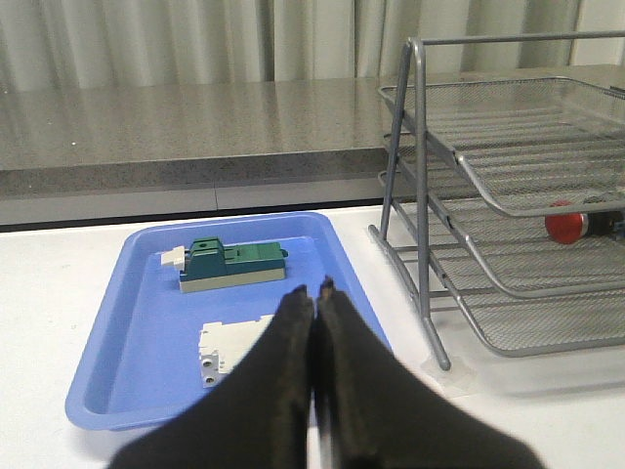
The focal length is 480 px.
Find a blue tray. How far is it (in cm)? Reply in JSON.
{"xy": [138, 373], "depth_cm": 42.9}
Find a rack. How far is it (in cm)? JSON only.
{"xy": [502, 149], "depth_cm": 48.0}
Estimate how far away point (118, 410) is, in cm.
39.0
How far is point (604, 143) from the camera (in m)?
0.487
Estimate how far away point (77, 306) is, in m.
0.532
